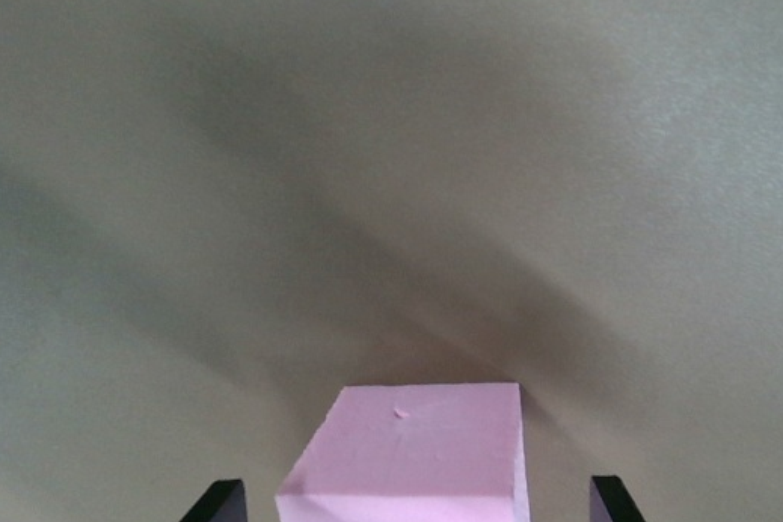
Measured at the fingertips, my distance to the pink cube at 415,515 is 21mm.
